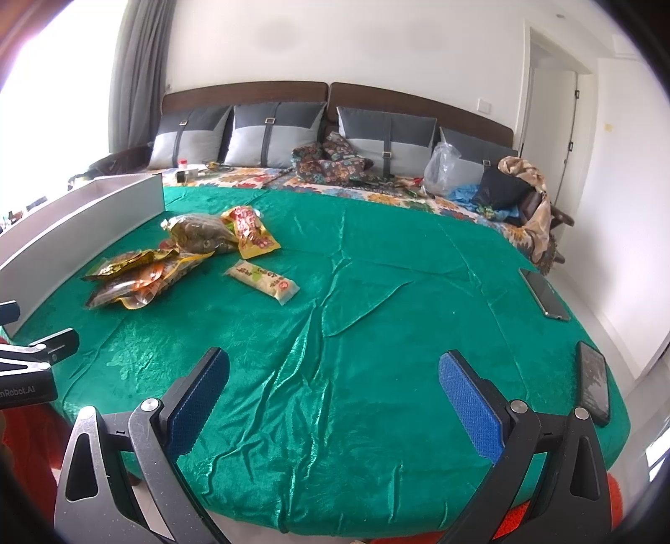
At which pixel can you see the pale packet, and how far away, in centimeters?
(264, 280), 32.1 centimeters

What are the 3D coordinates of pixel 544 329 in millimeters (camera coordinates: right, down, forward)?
(350, 86, 312)

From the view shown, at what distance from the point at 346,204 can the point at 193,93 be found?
1.663 meters

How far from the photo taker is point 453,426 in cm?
18.9

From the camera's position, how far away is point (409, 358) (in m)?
0.258

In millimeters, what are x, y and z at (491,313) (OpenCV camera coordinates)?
(243, 55, 336)

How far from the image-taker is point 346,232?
0.513m

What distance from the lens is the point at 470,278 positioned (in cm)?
41.8

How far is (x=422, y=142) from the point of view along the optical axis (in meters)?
1.273

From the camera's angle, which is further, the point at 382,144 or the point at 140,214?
the point at 382,144

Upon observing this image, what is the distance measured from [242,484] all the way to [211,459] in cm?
3.1

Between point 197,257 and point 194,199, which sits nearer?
point 197,257

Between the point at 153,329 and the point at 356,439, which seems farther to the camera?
the point at 153,329

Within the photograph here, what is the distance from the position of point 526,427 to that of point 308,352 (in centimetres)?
22.0

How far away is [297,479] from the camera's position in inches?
5.69

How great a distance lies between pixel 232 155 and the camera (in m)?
1.347

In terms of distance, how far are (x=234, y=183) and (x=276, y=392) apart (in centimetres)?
104.3

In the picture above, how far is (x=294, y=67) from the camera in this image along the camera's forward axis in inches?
49.51
